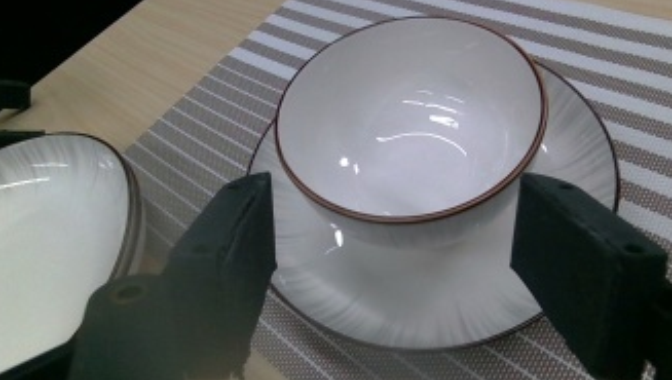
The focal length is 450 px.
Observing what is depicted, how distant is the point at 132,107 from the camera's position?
0.361 metres

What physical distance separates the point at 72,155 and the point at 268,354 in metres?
0.188

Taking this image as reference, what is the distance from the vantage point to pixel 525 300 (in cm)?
18.5

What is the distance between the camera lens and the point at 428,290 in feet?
0.688

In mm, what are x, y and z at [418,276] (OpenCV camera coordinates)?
(40, 42, 217)

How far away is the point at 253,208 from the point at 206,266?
0.019 meters

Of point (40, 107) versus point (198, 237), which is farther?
point (40, 107)

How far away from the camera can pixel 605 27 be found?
280 mm

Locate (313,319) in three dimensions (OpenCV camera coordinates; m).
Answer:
(-0.009, 0.054, 0.191)

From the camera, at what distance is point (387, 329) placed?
19.1 centimetres

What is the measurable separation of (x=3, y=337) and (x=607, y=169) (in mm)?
326

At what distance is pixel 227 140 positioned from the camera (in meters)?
0.311

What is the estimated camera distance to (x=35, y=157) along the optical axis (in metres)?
0.301

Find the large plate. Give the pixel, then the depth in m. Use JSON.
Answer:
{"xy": [11, 239], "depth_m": 0.297}

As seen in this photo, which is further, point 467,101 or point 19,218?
point 19,218

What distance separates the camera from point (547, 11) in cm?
30.1

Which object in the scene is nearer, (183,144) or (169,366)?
(169,366)

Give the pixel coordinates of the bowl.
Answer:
(409, 120)
